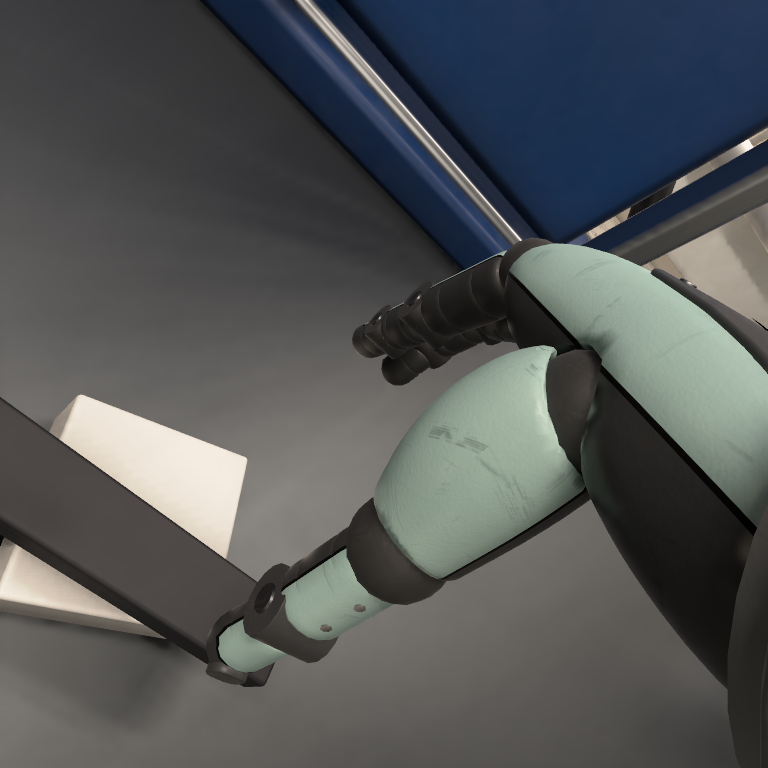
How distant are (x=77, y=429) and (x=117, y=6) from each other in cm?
32.3

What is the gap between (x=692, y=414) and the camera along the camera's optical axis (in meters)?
0.061

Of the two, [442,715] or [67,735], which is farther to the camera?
[442,715]

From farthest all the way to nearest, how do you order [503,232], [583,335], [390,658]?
[503,232]
[390,658]
[583,335]

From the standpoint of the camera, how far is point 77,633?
0.245 metres

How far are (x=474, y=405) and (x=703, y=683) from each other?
730mm

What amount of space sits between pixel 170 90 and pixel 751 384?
17.25 inches

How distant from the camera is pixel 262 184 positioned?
42.8 centimetres

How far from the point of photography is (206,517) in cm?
26.6

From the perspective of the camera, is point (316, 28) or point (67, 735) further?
point (316, 28)

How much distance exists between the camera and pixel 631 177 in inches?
21.54

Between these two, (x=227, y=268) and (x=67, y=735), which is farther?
(x=227, y=268)

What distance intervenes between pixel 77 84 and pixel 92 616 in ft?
1.015

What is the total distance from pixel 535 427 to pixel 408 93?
51.8cm

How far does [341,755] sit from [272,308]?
272mm

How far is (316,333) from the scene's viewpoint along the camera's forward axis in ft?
1.348

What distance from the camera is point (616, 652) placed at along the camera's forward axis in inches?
20.99

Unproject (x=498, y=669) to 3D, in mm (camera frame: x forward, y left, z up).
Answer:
(416, -84, -209)

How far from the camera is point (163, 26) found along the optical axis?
41.6 centimetres

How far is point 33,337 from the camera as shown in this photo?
0.276 meters

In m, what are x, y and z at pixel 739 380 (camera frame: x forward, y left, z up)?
(0.061, -0.038, 0.000)

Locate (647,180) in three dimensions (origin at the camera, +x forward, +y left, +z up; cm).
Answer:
(54.6, -25.4, 19.6)

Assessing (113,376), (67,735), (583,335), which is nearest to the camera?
(583,335)
